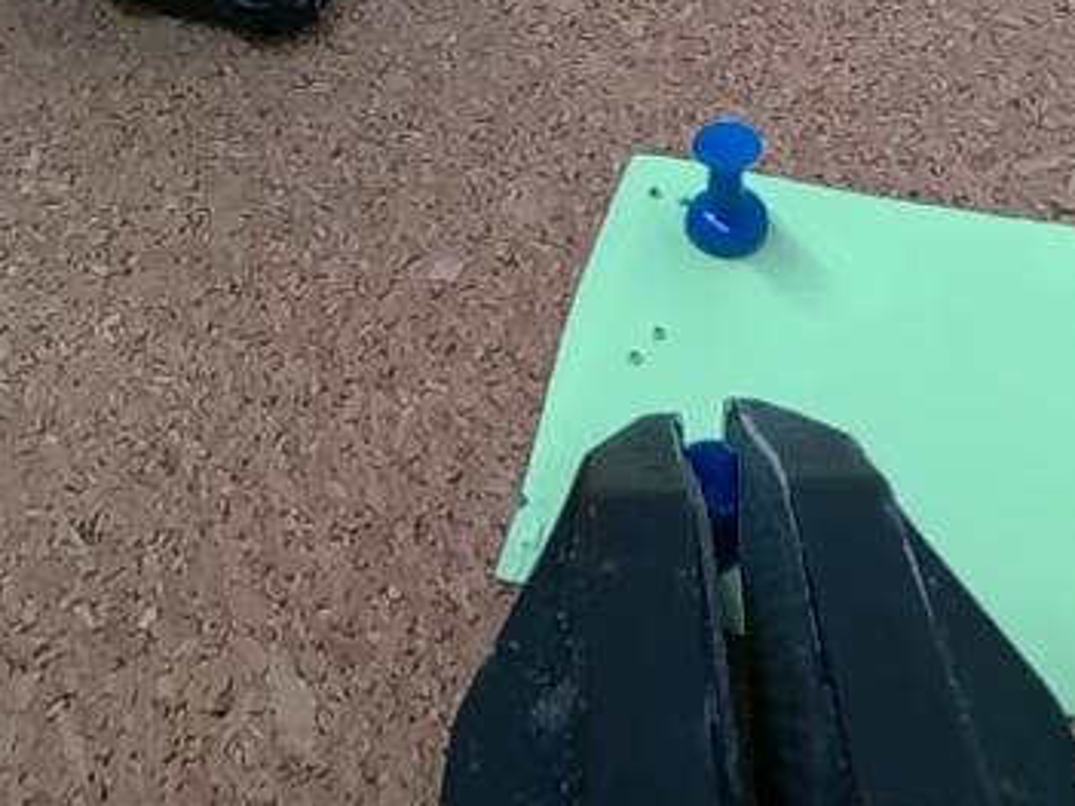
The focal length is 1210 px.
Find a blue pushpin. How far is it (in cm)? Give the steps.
Location: (724, 191)
Opposite edges: (728, 121), (728, 255)
Size in pixels = 255 - 121 = 134 px
True size ~ 1.4 cm
Depth = focal length * true size / size in pixels = 1210 * 1.4 / 134 = 12.6 cm
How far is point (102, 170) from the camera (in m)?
0.14
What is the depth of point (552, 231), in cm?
12.9
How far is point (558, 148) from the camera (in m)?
0.14
